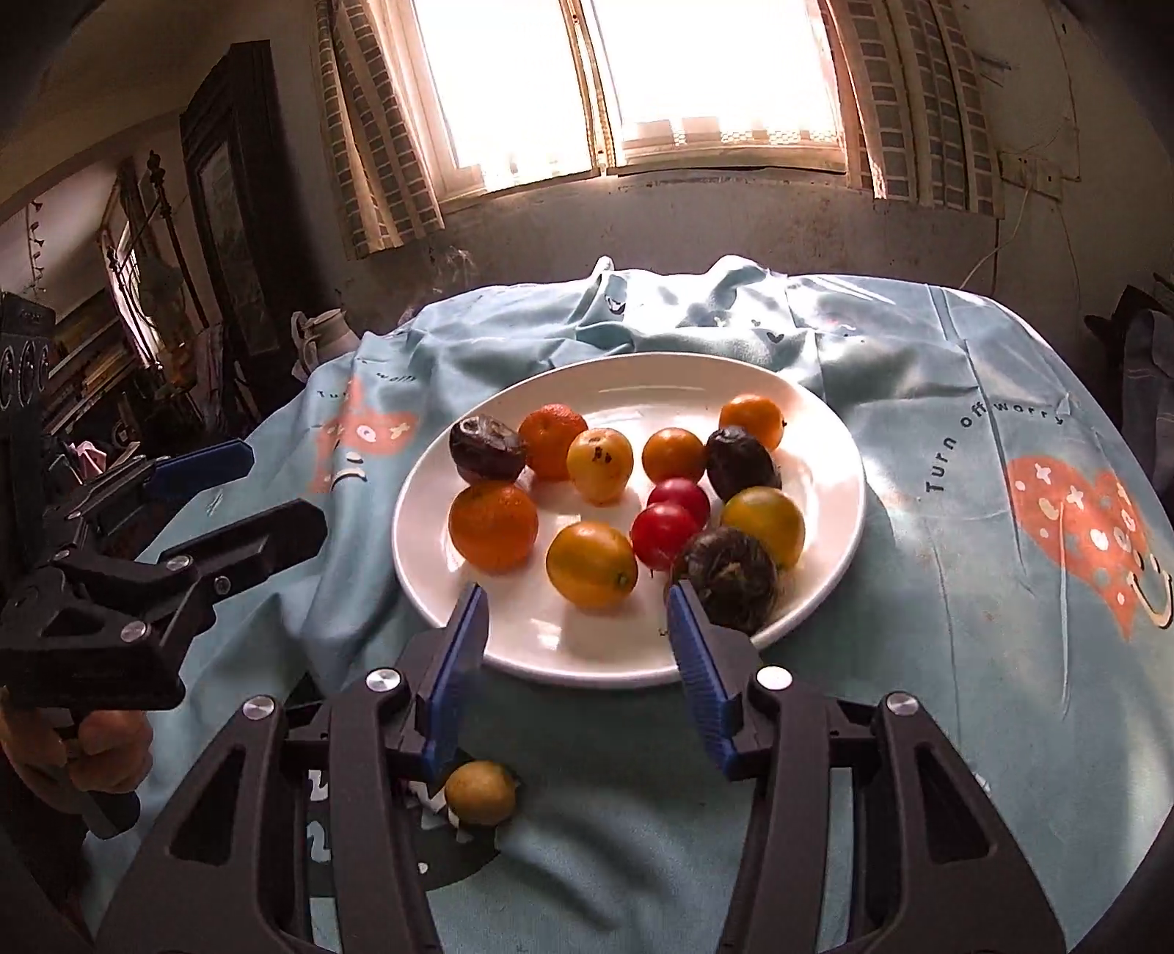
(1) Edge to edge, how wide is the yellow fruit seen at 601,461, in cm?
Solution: 3.5cm wide.
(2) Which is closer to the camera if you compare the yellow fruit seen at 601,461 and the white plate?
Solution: That's the white plate.
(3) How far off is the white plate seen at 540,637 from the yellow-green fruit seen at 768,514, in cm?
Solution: 11.0cm
